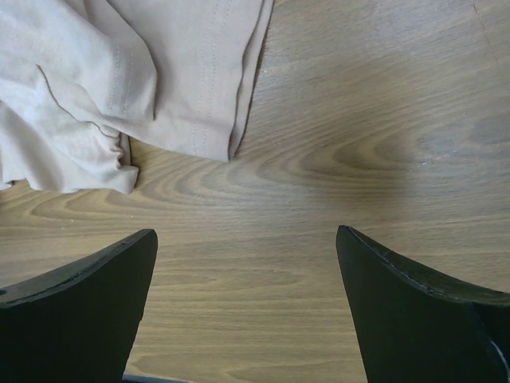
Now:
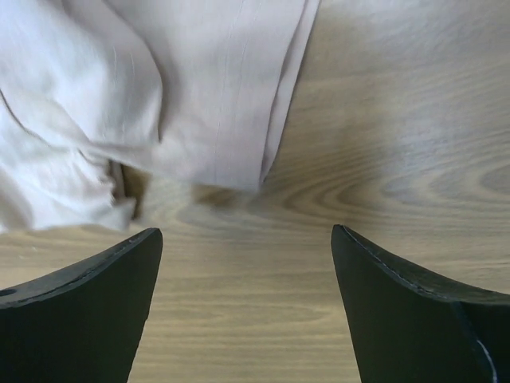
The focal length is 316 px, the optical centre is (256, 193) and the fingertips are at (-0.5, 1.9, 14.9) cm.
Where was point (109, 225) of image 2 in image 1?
[118, 188]
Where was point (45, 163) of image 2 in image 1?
[72, 134]
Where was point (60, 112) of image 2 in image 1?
[84, 94]
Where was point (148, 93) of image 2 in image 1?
[144, 80]
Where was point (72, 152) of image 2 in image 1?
[92, 126]
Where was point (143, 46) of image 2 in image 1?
[143, 45]
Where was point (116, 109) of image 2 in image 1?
[120, 90]
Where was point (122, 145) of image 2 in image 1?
[125, 120]
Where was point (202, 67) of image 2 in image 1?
[187, 62]
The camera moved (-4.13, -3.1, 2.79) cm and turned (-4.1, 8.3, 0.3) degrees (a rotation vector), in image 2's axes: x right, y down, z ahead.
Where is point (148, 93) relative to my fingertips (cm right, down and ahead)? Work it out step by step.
In image 1: (144, 80)
Lens distortion: small
Without the rotation = (144, 80) rotated by (4.1, -8.3, -0.3) degrees = (84, 46)
Parallax in x = 84 − 148 = -64 px
Pixels from centre = 84 − 256 = -172 px
Depth = (focal length × move right − pixels from centre × move ahead) / parallax = (316 × (-4.13) − (-172) × 2.79) / (-64) = (-1305.08 − (-479.88)) / (-64) = -825.2 / (-64) = 12.9 cm
Right of the camera = (x − centre x) × depth / focal length = (148 − 256) × 12.9 / 316 = -4.4 cm
Down from the camera = (y − centre y) × depth / focal length = (93 − 193) × 12.9 / 316 = -4.1 cm
Offset = (right, down, depth) − fingertips = (-4.4, -4.1, 12.9) − (-0.5, 1.9, 14.9) = (-3.9, -6.0, -2.0) cm
Between the fingers? no
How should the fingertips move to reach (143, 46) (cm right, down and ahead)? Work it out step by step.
In image 1: (143, 45)
Lens distortion: small
Without the rotation = (143, 45) rotated by (4.1, -8.3, -0.3) degrees = (81, 6)
Parallax in x = 81 − 143 = -62 px
Pixels from centre = 81 − 256 = -175 px
Depth = (focal length × move right − pixels from centre × move ahead) / parallax = (316 × (-4.13) − (-175) × 2.79) / (-62) = (-1305.08 − (-488.25)) / (-62) = -816.83 / (-62) = 13.2 cm
Right of the camera = (x − centre x) × depth / focal length = (143 − 256) × 13.2 / 316 = -4.7 cm
Down from the camera = (y − centre y) × depth / focal length = (46 − 193) × 13.2 / 316 = -6.1 cm
Offset = (right, down, depth) − fingertips = (-4.7, -6.1, 13.2) − (-0.5, 1.9, 14.9) = (-4.2, -8.0, -1.7) cm
Between the fingers? no
